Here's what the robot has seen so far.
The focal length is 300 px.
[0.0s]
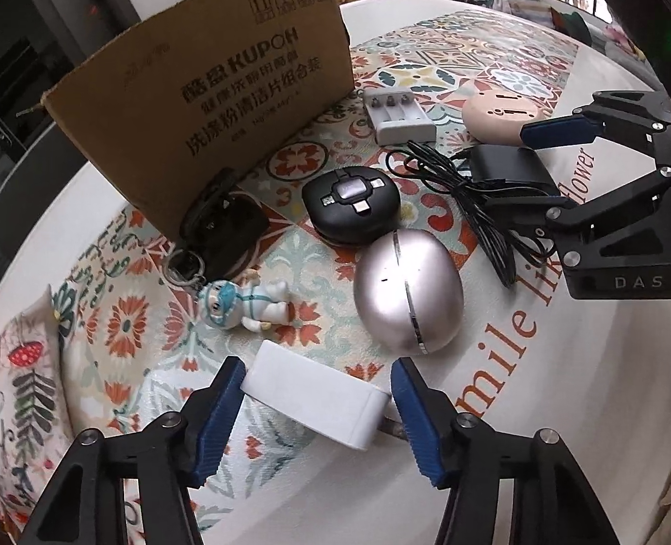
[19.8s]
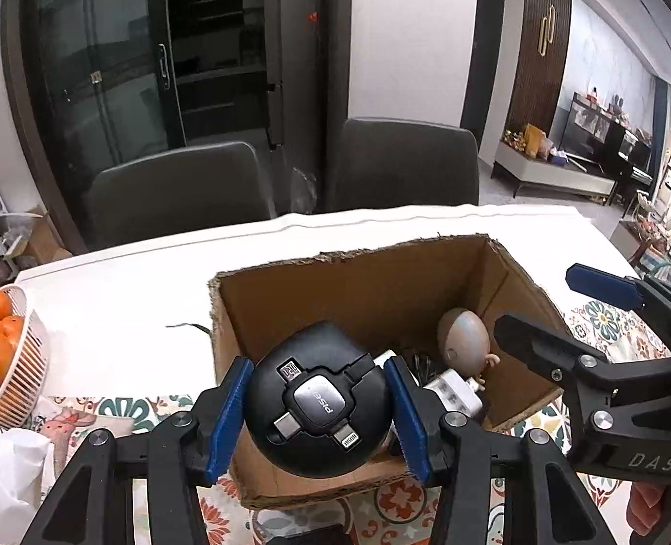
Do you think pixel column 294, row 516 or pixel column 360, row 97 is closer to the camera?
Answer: pixel column 294, row 516
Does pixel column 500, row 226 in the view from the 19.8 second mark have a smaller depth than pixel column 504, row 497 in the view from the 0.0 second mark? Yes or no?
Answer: no
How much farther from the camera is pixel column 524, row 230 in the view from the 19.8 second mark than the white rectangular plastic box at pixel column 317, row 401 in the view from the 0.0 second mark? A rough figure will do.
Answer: 44 cm
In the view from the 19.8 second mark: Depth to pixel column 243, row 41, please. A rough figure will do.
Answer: 222 cm
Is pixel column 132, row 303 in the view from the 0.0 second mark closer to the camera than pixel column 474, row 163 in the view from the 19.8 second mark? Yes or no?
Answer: yes
